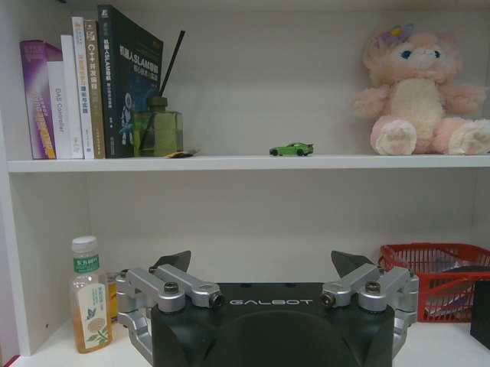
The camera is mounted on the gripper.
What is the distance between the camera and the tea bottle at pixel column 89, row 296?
52.3 cm, roughly.
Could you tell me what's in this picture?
A black gripper marked GALBOT faces white shelves holding books, a green glass bottle, a small green toy car, a pink plush toy, a drink bottle and a red basket.
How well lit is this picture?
It's lit softly and rather dimly, but everything on the shelves can still be made out.
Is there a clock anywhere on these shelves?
No, there's no clock to be seen on the shelves.
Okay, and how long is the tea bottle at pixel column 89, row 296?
20.8 cm.
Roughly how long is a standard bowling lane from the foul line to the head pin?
About 18 metres (60 feet)
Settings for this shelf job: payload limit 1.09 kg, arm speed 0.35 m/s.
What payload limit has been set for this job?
1.09 kg
